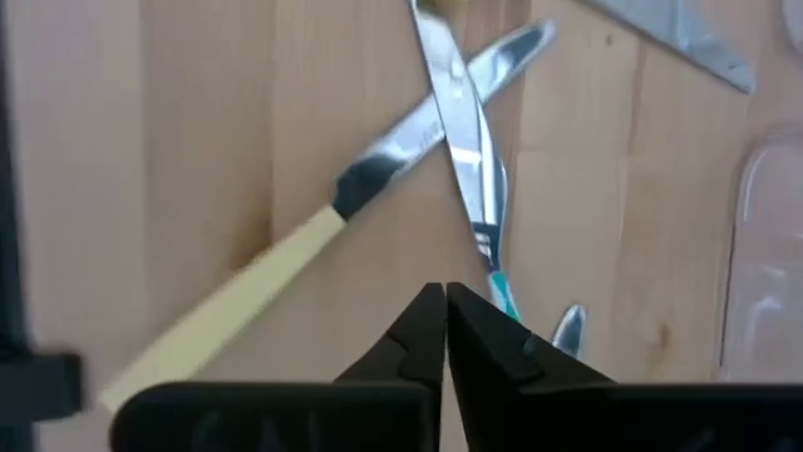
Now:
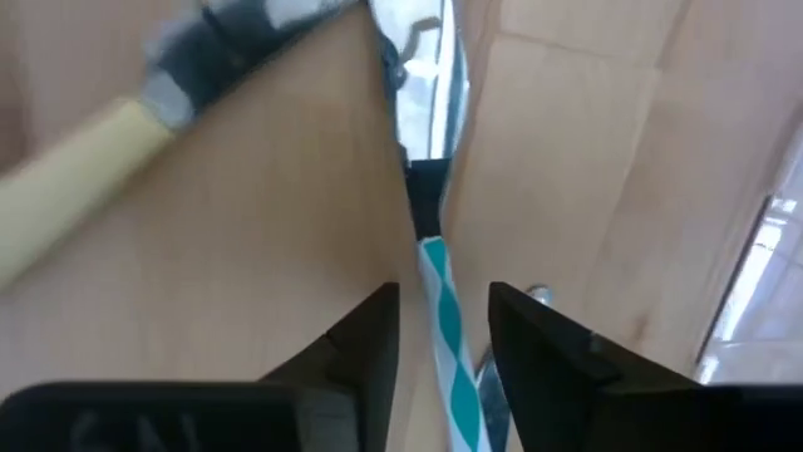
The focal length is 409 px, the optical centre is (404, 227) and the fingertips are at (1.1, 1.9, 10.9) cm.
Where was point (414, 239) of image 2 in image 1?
[486, 278]
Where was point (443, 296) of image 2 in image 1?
[507, 309]
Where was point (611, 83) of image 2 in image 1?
[598, 169]
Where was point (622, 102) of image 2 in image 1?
[608, 180]
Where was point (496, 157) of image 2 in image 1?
[530, 222]
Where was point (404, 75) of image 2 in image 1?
[463, 174]
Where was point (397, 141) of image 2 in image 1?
[467, 216]
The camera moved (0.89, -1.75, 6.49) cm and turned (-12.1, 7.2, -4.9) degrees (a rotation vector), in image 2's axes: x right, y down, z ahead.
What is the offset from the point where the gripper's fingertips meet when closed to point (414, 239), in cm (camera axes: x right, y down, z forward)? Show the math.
In image 1: (486, 278)
Lens distortion: small
Without the rotation = (486, 278) rotated by (12.1, -7.2, 4.9) degrees = (432, 196)
Shift in y = 196 - 239 = -43 px
Pixels from centre = 196 - 227 = -31 px
Depth = (focal length * move down - pixels from centre * move ahead) / shift = (409 * (-1.75) - (-31) * 6.49) / (-43) = (-715.75 - (-201.19)) / (-43) = -514.56 / (-43) = 12.0 cm
Right of the camera = (x - centre x) * depth / focal length = (414 - 404) * 12.0 / 409 = 0.3 cm
Down from the camera = (y - centre y) * depth / focal length = (239 - 227) * 12.0 / 409 = 0.4 cm
Offset = (right, down, depth) - fingertips = (0.3, 0.4, 12.0) - (1.1, 1.9, 10.9) = (-0.8, -1.5, 1.1) cm
Would closing now pinch that exact spot? no
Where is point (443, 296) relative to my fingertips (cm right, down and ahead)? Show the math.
In image 1: (507, 309)
Lens distortion: small
Without the rotation = (507, 309) rotated by (12.1, -7.2, 4.9) degrees = (449, 227)
Shift in y = 227 - 296 = -69 px
Pixels from centre = 227 - 227 = 0 px
Depth = (focal length * move down - pixels from centre * move ahead) / shift = (409 * (-1.75) - 0 * 6.49) / (-69) = (-715.75 - 0) / (-69) = -715.75 / (-69) = 10.4 cm
Right of the camera = (x - centre x) * depth / focal length = (443 - 404) * 10.4 / 409 = 1.0 cm
Down from the camera = (y - centre y) * depth / focal length = (296 - 227) * 10.4 / 409 = 1.8 cm
Offset = (right, down, depth) - fingertips = (1.0, 1.8, 10.4) - (1.1, 1.9, 10.9) = (-0.1, -0.1, -0.5) cm
Would closing now pinch that exact spot? yes
